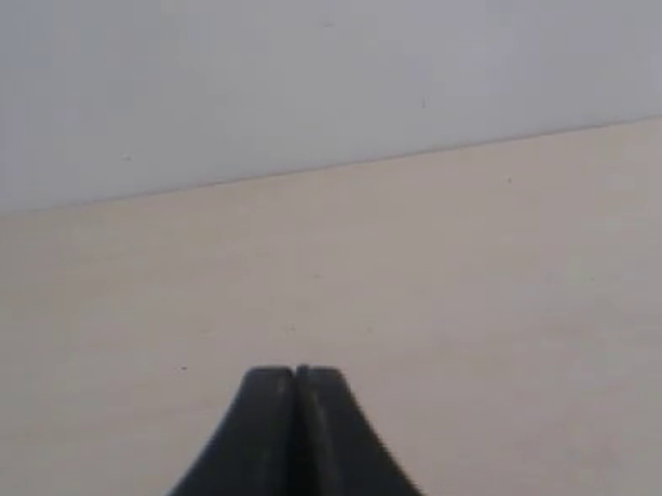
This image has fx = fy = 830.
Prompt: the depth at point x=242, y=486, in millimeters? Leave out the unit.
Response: 84

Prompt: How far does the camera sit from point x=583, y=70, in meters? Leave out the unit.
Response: 0.717

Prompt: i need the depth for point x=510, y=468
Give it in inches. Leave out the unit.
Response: 15.4

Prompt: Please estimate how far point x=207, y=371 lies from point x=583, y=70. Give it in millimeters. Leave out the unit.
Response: 436

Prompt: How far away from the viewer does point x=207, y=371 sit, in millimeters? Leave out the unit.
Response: 472

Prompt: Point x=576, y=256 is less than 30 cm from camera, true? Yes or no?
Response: no

